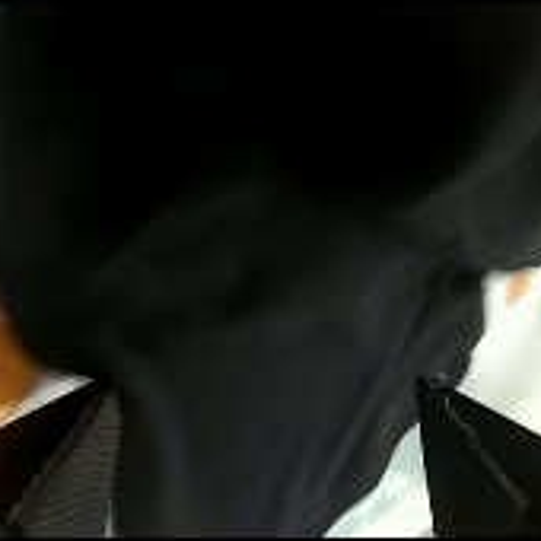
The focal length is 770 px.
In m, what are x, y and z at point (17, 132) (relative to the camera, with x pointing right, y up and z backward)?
(-0.041, 0.023, -0.125)

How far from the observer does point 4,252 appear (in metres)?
0.13

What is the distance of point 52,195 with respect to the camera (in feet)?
0.45

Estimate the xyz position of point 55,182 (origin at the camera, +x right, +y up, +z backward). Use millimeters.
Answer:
(-38, 15, -135)

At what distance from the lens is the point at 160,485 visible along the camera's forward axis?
0.20m

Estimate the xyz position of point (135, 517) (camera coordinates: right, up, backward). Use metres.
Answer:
(-0.036, -0.065, -0.201)

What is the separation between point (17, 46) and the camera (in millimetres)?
119

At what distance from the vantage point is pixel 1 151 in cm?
12.5

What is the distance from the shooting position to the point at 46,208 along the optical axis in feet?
0.45

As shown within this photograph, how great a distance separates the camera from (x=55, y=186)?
5.33 inches

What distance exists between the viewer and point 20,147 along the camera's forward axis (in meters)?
0.13

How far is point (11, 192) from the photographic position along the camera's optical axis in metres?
0.13
